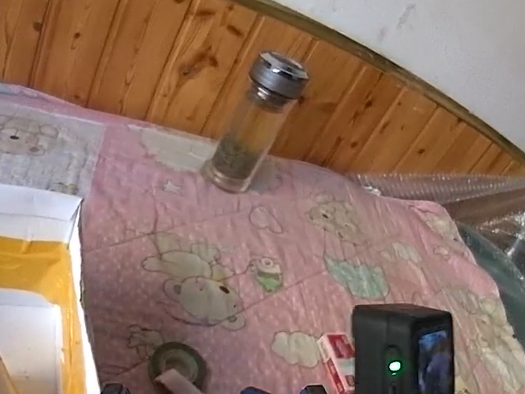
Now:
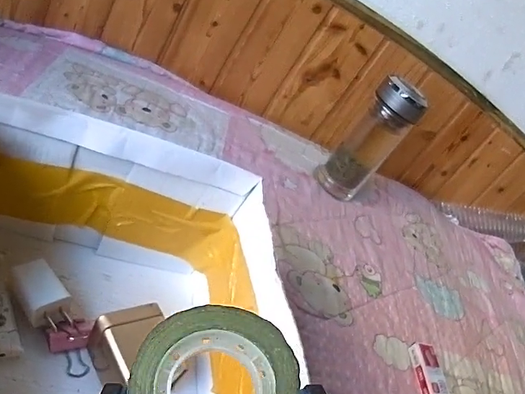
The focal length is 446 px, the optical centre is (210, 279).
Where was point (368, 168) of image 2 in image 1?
[256, 154]
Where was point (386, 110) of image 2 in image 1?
[263, 91]
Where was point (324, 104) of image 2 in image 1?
[208, 95]
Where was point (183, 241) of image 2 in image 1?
[30, 275]
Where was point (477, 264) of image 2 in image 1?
[404, 234]
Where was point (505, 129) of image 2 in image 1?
[413, 87]
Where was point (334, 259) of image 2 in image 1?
[223, 258]
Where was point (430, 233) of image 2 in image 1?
[345, 210]
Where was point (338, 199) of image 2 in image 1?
[231, 193]
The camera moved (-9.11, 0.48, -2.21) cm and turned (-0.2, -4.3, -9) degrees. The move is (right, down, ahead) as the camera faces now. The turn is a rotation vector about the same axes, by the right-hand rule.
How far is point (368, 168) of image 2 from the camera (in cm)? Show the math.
In image 1: (256, 154)
Lens distortion: too large to triangulate
Depth by eye ≈ 57.2 cm
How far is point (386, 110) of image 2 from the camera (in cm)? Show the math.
In image 1: (263, 91)
Lens distortion: too large to triangulate
Depth by eye ≈ 50.4 cm
